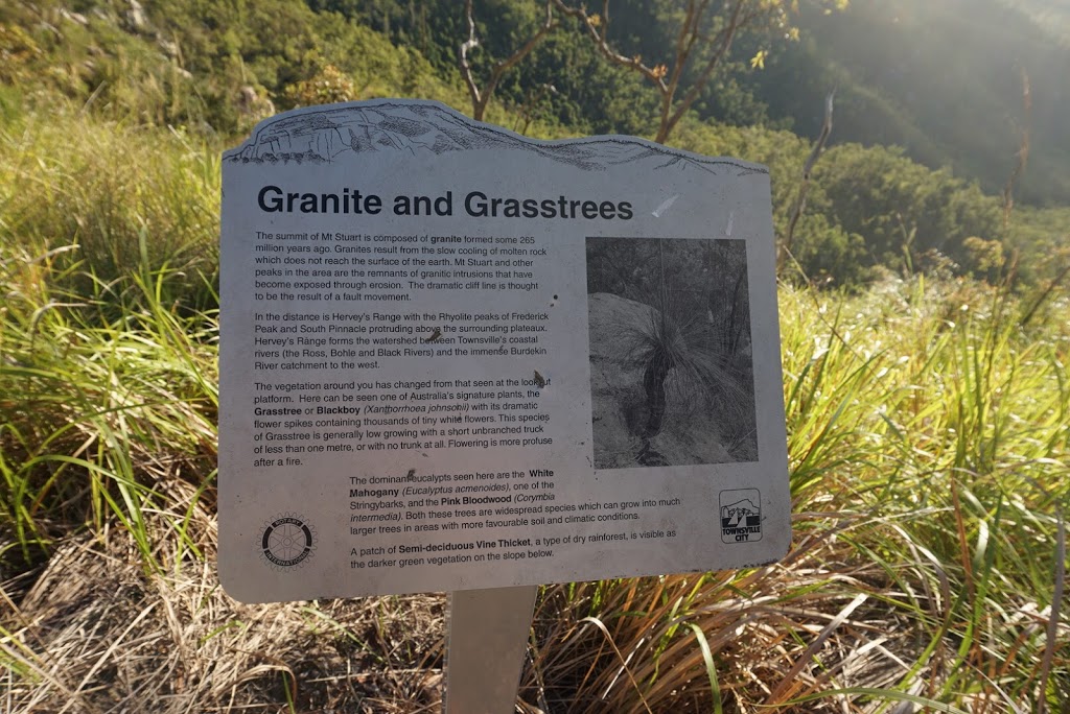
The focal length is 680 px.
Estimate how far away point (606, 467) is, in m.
0.62
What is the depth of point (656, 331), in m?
0.64
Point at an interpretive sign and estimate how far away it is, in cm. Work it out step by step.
Position in the image: (489, 357)
Edge pixels: (224, 340), (781, 378)
Apparent size = sqrt((781 - 224)**2 + (378 - 340)**2) = 558 px
Real size ~ 50.0 cm
Distance = focal length * real size / apparent size = 680 * 50.0 / 558 = 60.9 cm
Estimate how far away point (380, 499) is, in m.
0.58
